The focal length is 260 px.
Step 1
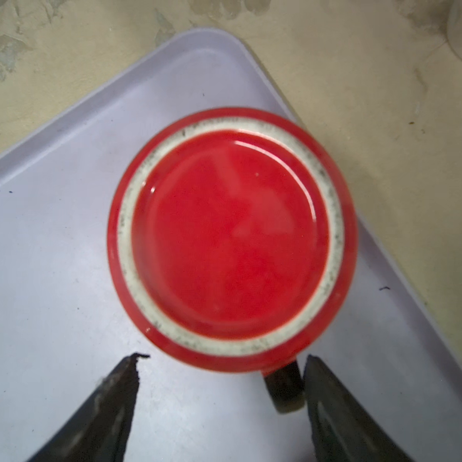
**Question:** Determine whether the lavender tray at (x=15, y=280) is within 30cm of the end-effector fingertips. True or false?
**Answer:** true

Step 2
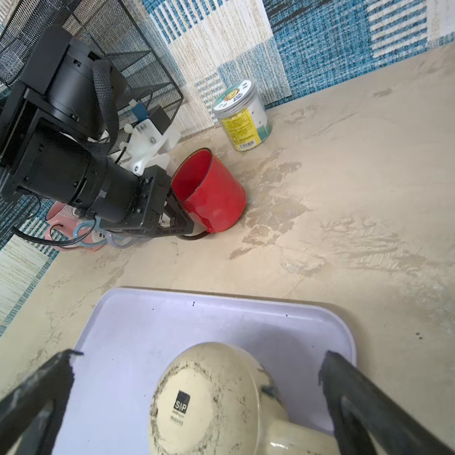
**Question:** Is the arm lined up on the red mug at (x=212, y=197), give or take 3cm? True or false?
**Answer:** false

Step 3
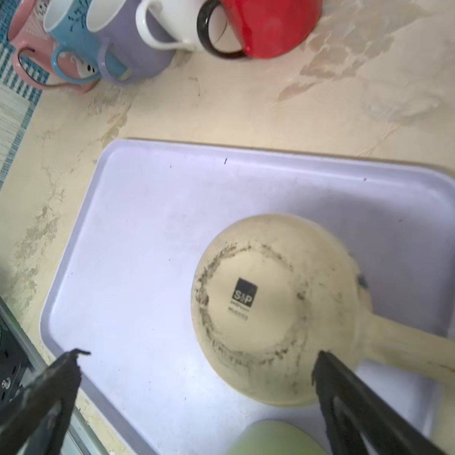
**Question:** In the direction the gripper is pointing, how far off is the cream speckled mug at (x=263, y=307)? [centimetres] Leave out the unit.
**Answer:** 3

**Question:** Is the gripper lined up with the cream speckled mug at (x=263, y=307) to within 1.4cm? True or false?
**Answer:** false

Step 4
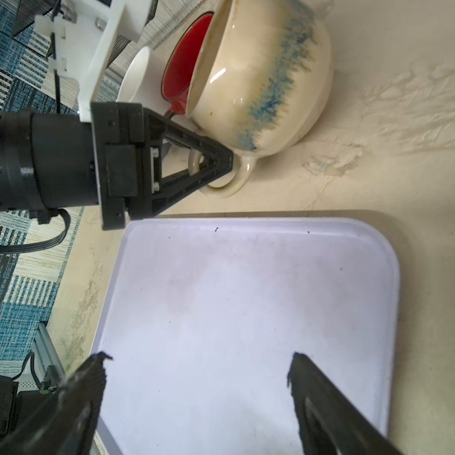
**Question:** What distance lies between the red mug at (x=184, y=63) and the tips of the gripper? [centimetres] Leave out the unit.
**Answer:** 30

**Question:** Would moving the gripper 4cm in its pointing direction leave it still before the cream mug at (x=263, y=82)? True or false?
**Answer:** true

